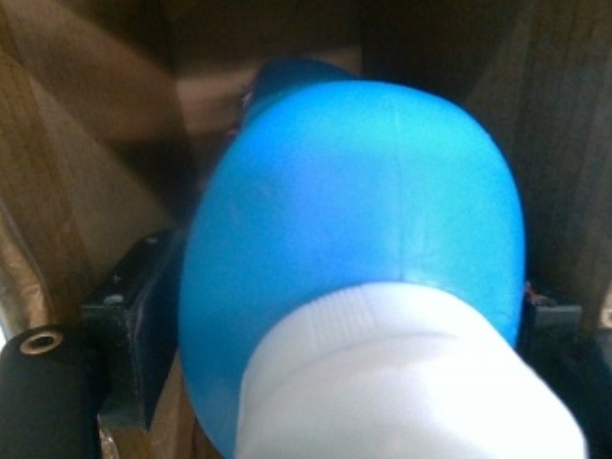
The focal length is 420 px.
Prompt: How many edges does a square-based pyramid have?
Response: A square-based pyramid has eight edges.

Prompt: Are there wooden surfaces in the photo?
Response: Yes.

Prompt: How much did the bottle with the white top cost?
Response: Can't tell from the photo.

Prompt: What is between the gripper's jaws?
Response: A blue bottle with a white cap.

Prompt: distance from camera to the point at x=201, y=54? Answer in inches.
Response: 8.1

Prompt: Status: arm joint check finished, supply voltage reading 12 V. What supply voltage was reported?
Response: 12 V.

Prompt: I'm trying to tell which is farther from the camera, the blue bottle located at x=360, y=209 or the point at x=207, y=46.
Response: point at x=207, y=46

